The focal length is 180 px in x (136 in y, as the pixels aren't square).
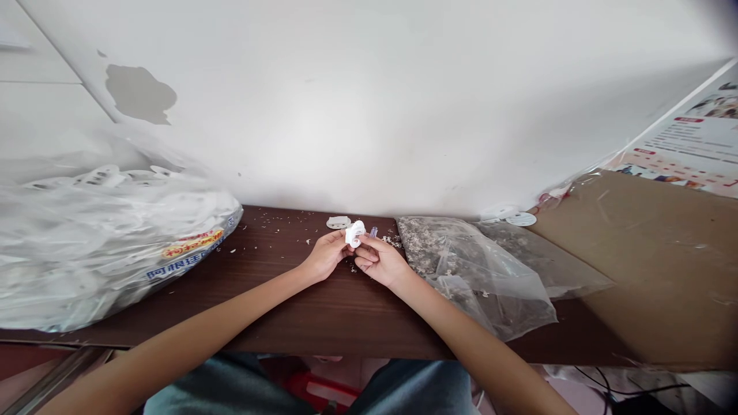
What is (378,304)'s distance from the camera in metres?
0.345

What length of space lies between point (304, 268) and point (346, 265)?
11.4 centimetres

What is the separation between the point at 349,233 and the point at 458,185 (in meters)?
0.362

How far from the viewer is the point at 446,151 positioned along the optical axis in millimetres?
428

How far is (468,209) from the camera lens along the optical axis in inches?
22.94

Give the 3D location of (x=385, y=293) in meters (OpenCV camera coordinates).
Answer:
(0.049, 0.229, 0.376)

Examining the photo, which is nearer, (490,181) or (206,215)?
(206,215)

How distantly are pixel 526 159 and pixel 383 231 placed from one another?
0.431 m

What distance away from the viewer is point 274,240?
46.2 centimetres

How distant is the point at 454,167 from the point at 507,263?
0.992 feet

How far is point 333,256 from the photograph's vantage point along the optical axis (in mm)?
348

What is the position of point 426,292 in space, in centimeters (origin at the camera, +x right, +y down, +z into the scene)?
(10.9, 18.9, 31.4)

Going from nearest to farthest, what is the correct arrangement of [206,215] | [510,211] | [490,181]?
[206,215] → [490,181] → [510,211]

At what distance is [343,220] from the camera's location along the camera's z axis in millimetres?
533

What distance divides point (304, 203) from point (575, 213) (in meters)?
0.742

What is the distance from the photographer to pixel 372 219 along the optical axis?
0.582 metres

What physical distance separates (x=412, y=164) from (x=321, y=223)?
325 millimetres

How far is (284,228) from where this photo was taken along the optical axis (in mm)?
499

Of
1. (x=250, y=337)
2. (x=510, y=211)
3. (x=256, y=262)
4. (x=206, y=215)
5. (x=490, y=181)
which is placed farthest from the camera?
(x=510, y=211)

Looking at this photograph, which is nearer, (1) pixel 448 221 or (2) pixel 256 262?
(2) pixel 256 262

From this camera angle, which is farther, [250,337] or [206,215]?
[206,215]

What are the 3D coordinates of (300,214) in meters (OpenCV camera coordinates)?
(-0.188, 0.025, 0.561)

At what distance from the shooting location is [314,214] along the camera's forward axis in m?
0.569
